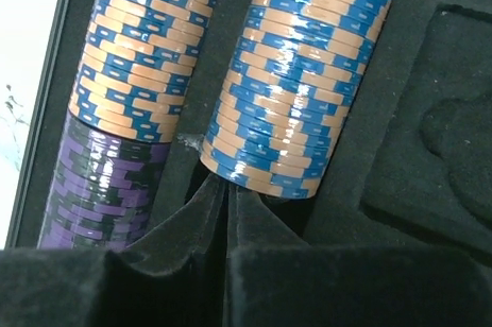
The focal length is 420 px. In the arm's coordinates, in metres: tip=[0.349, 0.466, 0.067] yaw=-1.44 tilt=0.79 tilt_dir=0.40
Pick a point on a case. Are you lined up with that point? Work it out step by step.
Case: pixel (469, 103)
Where the gripper would land if lowered straight down: (230, 179)
Gap right in the image: about 0.079 m
Gap up in the image: about 0.027 m
Image right, in the arm's axes = (cos(yaw), sin(yaw)) = (cos(-1.44), sin(-1.44)) = (0.130, -0.991)
Image up, in the arm's axes = (-sin(yaw), cos(yaw)) = (0.991, 0.130)
Move = gap right * image right + gap up * image up = 0.079 * (0.130, -0.991) + 0.027 * (0.991, 0.130) = (0.037, -0.075) m
Target = tip + move = (0.349, 0.466) + (0.037, -0.075) = (0.386, 0.391) m
Length of the move = sqrt(0.037^2 + (-0.075)^2) = 0.084 m
Lined up (within 0.02 m)? 0.084 >= 0.02, so no
